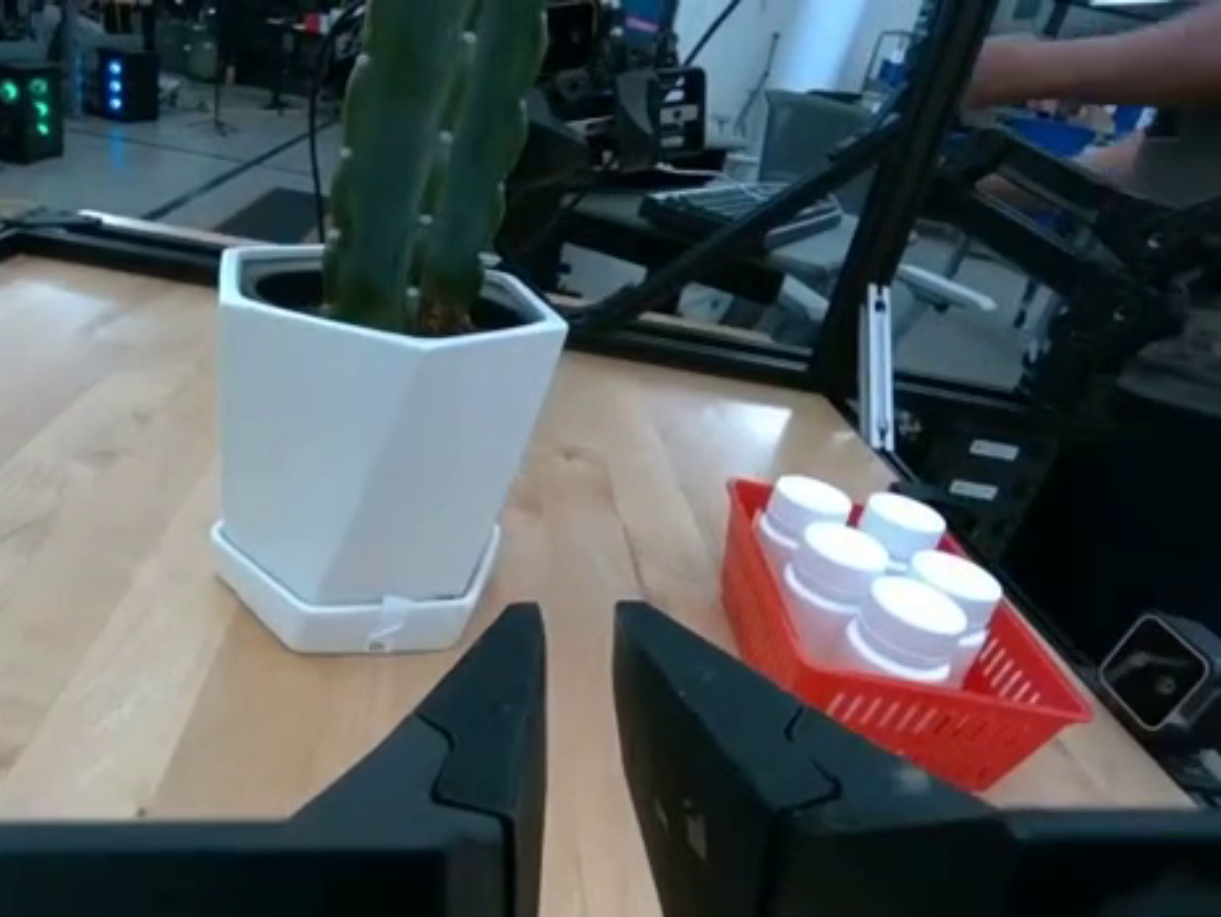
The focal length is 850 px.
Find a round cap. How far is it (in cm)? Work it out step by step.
Pixel: (902, 522)
Edge pixels: (864, 509), (935, 544)
Size in the image = sqrt((935 - 864)**2 + (544 - 509)**2) = 79 px
True size ~ 3.5 cm
Distance from the camera = focal length * true size / size in the image = 850 * 3.5 / 79 = 37.7 cm
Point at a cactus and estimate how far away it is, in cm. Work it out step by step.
Pixel: (454, 51)
Edge pixels: (344, 139), (506, 174)
Size in the image = sqrt((506 - 344)**2 + (174 - 139)**2) = 166 px
True size ~ 6.0 cm
Distance from the camera = focal length * true size / size in the image = 850 * 6.0 / 166 = 30.7 cm
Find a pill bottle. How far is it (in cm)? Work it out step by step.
Pixel: (834, 567)
Edge pixels: (795, 630), (857, 531)
Size in the image = sqrt((857 - 795)**2 + (630 - 531)**2) = 117 px
True size ~ 5.2 cm
Distance from the camera = focal length * true size / size in the image = 850 * 5.2 / 117 = 37.8 cm
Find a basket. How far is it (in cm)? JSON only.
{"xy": [968, 732], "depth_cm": 33.2}
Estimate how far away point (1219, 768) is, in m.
0.363
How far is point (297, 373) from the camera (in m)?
0.295
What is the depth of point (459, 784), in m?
0.062
